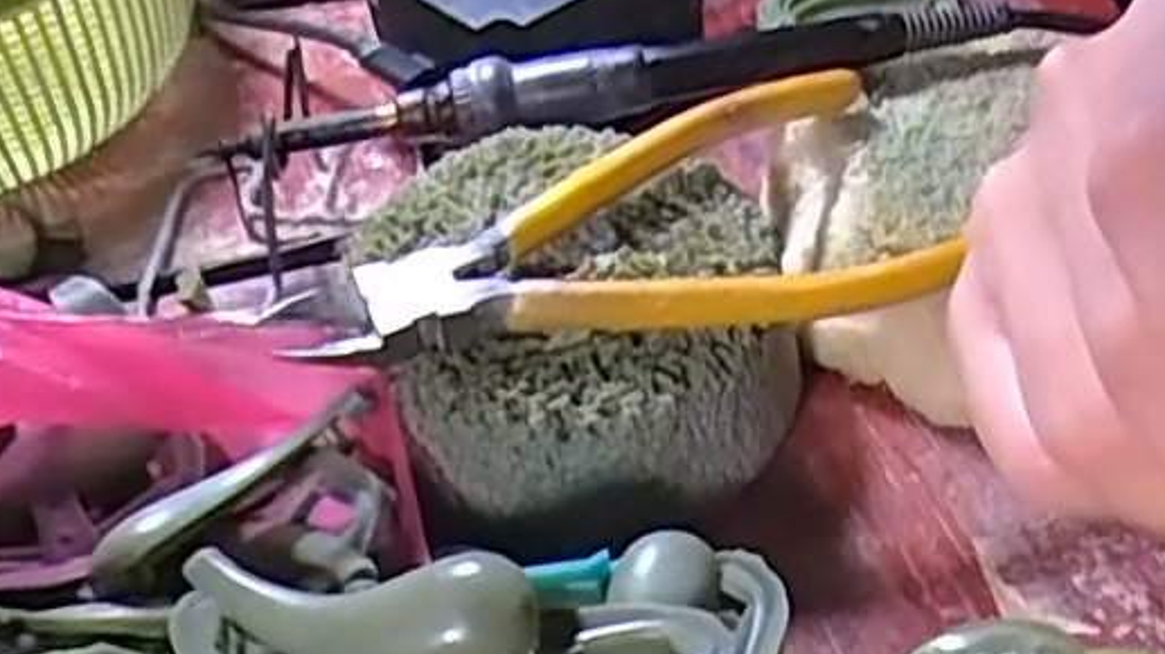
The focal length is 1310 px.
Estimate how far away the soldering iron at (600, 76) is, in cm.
34.4
